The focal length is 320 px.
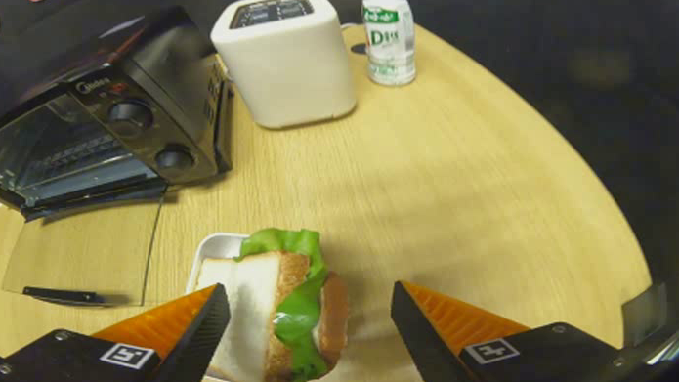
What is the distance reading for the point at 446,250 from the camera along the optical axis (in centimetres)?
25.2

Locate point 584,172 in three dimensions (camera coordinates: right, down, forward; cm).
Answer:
(27.2, -2.0, 27.6)

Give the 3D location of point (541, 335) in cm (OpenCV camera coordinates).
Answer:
(6.6, 5.3, 7.7)

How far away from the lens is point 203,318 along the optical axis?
0.350 ft

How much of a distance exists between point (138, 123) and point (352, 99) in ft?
0.74

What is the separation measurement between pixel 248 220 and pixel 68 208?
280mm

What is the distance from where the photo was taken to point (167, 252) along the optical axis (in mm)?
283

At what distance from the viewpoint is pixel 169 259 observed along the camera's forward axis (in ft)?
0.91

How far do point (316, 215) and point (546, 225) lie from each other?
21.7cm

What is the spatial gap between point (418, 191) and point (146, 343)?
0.26 metres

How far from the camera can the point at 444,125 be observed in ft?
1.11

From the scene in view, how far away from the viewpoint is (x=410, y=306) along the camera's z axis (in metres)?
0.13

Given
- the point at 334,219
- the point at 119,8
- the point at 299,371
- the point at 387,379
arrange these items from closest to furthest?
the point at 299,371 < the point at 387,379 < the point at 334,219 < the point at 119,8

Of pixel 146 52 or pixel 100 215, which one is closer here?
pixel 146 52

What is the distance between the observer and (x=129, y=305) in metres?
0.25

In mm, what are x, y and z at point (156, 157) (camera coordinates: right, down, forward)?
(-172, -35, 266)

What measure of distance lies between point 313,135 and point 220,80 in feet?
0.50

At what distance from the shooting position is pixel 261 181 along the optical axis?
320 millimetres

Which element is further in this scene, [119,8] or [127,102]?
[119,8]

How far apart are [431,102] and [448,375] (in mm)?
349

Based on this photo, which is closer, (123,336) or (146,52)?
(123,336)

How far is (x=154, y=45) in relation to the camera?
21.8 centimetres

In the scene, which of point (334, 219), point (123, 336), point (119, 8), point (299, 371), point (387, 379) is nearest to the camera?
point (123, 336)
